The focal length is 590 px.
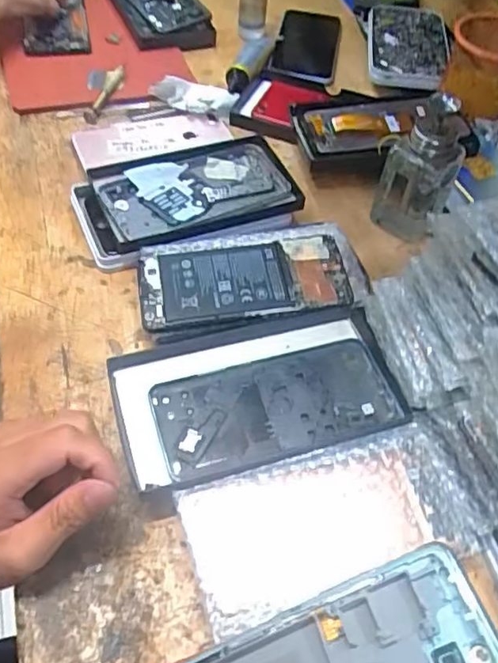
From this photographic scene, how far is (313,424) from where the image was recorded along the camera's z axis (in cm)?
39.8

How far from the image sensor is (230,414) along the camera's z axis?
0.397m

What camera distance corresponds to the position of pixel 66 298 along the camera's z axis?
471 millimetres

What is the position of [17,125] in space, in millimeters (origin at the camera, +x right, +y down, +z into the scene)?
(-229, -203, 590)

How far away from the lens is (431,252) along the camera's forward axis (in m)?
0.395

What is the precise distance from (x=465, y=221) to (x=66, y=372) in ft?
0.958

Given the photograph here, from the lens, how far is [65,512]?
32.0 cm

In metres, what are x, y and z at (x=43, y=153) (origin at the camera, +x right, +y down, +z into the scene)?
(-0.196, -0.170, 0.569)

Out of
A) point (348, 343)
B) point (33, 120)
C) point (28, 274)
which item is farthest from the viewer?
point (33, 120)

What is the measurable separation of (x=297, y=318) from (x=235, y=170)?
0.585 ft

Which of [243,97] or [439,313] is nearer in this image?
[439,313]

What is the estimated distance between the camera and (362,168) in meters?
0.568

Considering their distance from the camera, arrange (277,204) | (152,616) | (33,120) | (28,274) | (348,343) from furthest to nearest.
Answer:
(33,120) > (277,204) > (28,274) > (348,343) > (152,616)

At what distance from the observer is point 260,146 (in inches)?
22.49

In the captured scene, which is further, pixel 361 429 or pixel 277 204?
pixel 277 204

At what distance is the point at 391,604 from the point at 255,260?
31.1 cm

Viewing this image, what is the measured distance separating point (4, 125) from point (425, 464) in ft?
1.647

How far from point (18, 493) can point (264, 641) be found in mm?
163

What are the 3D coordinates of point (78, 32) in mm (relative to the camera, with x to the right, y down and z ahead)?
(-192, -337, 678)

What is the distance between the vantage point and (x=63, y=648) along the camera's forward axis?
0.323m

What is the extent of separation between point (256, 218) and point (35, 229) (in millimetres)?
191

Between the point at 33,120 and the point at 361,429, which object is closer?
the point at 361,429

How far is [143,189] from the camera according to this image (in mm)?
519
